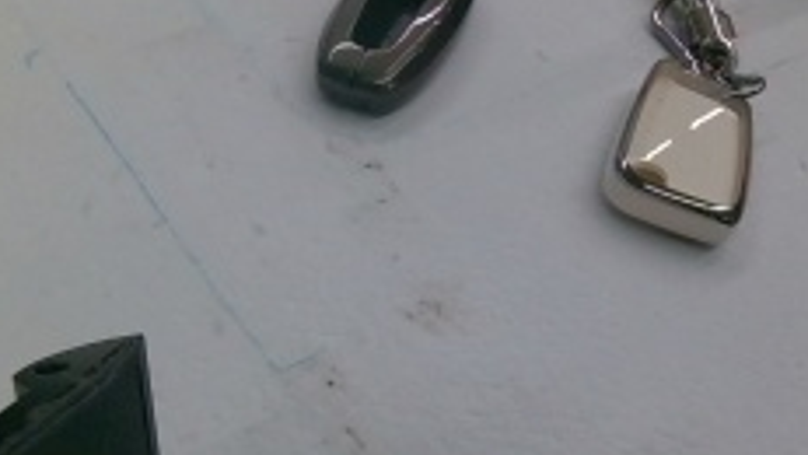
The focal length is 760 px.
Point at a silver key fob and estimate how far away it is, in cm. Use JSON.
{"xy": [676, 166], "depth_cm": 22.2}
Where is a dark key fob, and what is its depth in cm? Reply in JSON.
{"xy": [397, 19], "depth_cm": 24.4}
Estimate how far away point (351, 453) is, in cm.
17.5
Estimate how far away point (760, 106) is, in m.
0.267
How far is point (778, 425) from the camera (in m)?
0.193
